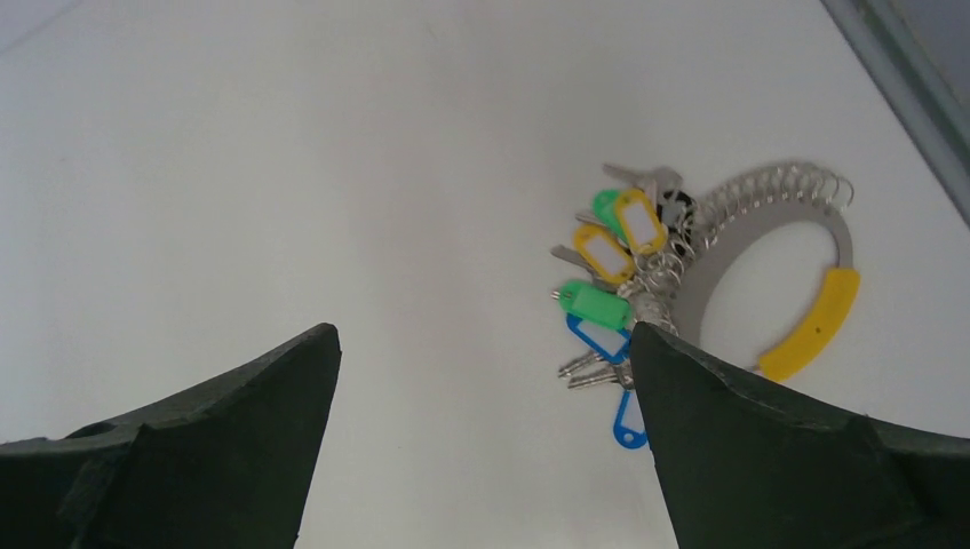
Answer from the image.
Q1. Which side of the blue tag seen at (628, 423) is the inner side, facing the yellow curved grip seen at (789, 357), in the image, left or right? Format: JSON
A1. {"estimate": "right"}

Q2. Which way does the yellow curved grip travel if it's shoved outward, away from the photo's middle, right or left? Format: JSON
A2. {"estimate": "right"}

